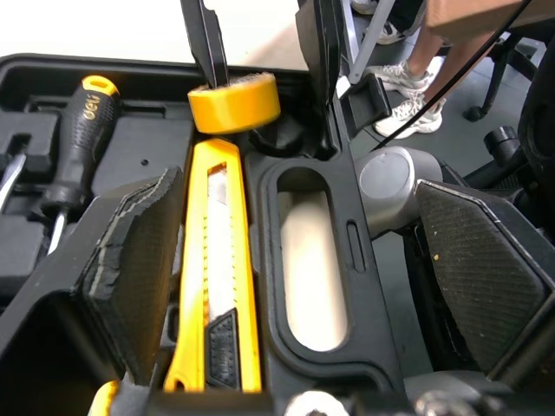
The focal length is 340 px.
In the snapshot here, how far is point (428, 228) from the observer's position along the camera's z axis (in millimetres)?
97

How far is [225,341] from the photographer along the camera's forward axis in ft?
0.424

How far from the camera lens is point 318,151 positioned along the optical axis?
0.200m

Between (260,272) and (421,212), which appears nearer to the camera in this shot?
(421,212)

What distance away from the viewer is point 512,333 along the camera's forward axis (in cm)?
6.4

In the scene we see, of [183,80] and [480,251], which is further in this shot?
[183,80]

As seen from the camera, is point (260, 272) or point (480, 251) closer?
point (480, 251)

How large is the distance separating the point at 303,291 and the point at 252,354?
3.4 centimetres

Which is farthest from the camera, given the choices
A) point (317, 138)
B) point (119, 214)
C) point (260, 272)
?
point (317, 138)

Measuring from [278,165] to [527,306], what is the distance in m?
0.131

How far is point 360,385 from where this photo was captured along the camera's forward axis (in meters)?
0.130

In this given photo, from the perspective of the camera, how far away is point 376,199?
0.400m

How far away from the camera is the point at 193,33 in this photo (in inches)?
6.39

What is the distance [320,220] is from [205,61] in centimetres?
9.6

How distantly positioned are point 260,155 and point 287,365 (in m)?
0.105

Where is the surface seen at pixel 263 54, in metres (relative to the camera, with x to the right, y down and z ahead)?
(-0.011, -0.116, 0.257)

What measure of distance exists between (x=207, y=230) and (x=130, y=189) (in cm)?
8.2

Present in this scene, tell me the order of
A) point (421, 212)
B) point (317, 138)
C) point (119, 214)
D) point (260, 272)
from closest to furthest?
point (119, 214)
point (421, 212)
point (260, 272)
point (317, 138)

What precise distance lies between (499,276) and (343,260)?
0.288 feet

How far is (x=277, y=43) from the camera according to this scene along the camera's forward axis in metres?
0.269

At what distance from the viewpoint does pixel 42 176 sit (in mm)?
166

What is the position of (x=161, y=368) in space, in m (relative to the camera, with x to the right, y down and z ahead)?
(-0.045, 0.062, 0.129)

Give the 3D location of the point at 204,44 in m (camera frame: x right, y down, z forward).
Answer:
(-0.036, -0.078, 0.163)
